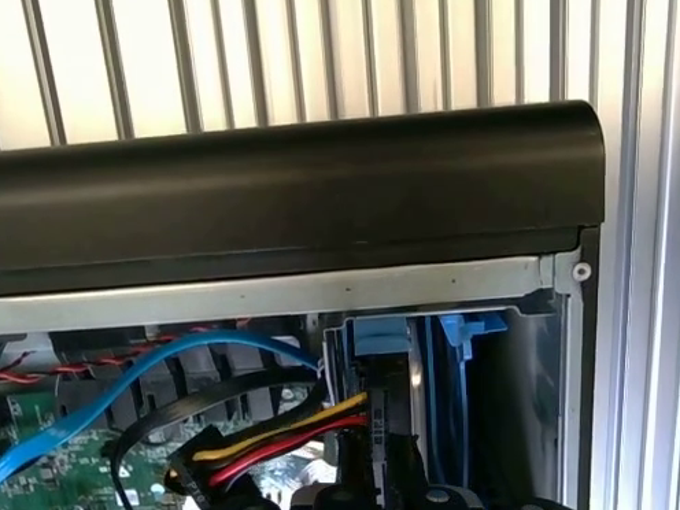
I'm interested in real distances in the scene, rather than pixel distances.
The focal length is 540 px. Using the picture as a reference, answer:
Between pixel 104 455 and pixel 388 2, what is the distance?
0.306m

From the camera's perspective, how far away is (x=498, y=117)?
137mm

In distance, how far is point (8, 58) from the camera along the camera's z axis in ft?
0.954

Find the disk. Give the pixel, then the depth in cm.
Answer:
(440, 399), 19.6 cm

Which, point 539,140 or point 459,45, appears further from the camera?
point 459,45

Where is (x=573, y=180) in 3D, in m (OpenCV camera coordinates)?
(0.058, -0.019, 0.134)

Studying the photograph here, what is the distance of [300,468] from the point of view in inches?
10.59

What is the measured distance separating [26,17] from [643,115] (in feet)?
1.121

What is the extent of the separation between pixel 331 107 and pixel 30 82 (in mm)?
168

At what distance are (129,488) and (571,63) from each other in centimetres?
36.0

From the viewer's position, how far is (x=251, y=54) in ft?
0.949

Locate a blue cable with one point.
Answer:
(76, 425)

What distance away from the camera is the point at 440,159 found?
5.27 inches

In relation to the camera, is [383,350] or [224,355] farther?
[224,355]

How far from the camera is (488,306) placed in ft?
0.513

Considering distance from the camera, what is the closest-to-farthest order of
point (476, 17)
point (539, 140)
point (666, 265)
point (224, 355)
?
point (539, 140) < point (224, 355) < point (476, 17) < point (666, 265)

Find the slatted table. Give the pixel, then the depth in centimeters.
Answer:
[306, 23], 28.5 centimeters

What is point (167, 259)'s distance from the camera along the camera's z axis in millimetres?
141

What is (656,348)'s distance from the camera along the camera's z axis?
0.333m

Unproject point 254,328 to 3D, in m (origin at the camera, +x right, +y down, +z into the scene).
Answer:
(-0.034, 0.029, 0.216)
